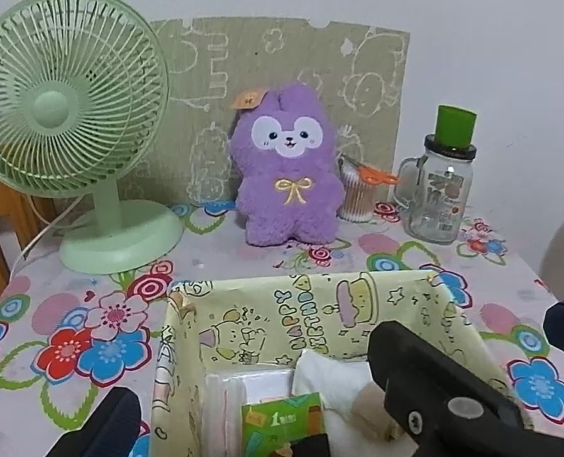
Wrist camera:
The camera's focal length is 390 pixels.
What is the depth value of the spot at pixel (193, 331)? 10.2 inches
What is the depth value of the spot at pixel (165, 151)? 22.4 inches
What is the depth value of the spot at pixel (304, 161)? 18.9 inches
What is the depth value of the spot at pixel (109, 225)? 18.6 inches
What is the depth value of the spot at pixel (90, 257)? 17.2 inches
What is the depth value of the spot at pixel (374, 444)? 7.7 inches
